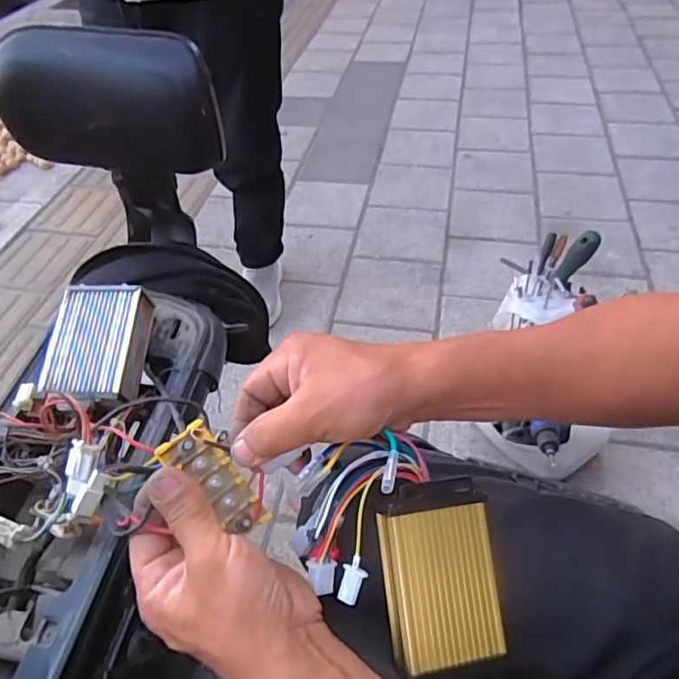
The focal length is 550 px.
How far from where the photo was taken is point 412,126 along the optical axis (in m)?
1.879

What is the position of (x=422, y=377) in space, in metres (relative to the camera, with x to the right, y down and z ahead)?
(0.051, 0.024, 0.339)

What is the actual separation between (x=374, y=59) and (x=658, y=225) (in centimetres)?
142.8

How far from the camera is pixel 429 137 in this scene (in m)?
1.830

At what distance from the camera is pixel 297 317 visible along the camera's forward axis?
4.030ft

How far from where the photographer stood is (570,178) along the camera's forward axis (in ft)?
5.467

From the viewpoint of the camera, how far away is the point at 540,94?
6.932 feet

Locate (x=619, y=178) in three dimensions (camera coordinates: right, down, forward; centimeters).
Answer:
(86.3, -49.7, 168.1)

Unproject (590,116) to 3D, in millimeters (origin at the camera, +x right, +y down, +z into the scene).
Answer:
(917, -815, 1998)

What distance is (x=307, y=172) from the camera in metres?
1.669

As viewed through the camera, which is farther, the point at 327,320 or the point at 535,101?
the point at 535,101

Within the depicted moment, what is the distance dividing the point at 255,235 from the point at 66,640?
929mm

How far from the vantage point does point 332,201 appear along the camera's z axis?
1.549 meters

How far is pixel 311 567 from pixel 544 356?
0.665 feet

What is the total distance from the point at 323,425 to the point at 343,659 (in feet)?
0.434

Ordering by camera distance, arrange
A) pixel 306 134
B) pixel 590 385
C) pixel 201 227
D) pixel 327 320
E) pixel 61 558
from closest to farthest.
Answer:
pixel 590 385 → pixel 61 558 → pixel 327 320 → pixel 201 227 → pixel 306 134

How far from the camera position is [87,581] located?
1.172ft

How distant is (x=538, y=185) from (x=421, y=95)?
28.46 inches

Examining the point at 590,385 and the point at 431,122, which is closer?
the point at 590,385

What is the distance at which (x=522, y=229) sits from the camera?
1467 mm

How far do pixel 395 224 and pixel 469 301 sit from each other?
34.6 cm

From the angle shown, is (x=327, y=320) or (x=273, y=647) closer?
(x=273, y=647)

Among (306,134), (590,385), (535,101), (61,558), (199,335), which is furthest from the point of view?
(535,101)
